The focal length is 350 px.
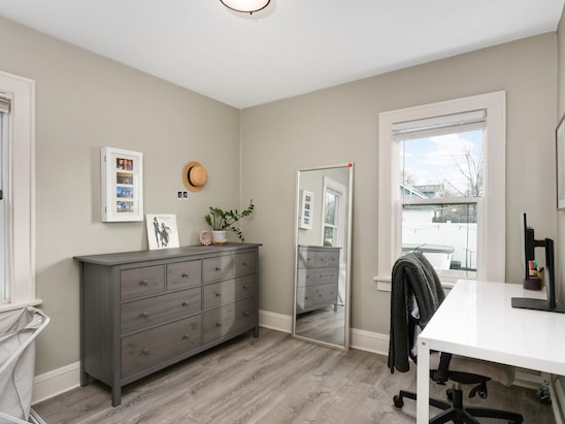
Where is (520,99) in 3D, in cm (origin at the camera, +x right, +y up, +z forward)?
(175, 83, 258)

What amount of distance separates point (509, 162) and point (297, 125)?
78.0 inches

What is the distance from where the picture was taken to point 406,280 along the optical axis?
6.23 ft

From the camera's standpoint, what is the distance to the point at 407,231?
3.11 m

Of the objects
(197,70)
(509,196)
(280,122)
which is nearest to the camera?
(509,196)

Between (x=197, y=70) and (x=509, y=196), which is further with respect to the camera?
(x=197, y=70)

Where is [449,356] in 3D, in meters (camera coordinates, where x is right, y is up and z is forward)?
(0.82, -0.71, 1.72)

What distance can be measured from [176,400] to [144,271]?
0.91m

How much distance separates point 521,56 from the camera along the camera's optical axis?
2.58 m

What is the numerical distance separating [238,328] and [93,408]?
1368 millimetres

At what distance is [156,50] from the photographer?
2.70 m

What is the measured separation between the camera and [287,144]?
3801mm

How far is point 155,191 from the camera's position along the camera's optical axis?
3157 mm

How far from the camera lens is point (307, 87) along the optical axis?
11.5ft

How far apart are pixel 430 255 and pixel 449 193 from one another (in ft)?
1.79

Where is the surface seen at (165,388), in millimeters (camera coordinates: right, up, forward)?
(-854, -1286, 2516)

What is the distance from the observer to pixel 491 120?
8.76 feet

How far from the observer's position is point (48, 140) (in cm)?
243

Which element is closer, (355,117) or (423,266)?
(423,266)

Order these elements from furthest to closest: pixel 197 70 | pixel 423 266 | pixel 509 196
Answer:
pixel 197 70 > pixel 509 196 > pixel 423 266

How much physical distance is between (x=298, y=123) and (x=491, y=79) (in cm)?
177

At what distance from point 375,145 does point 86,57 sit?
98.7 inches
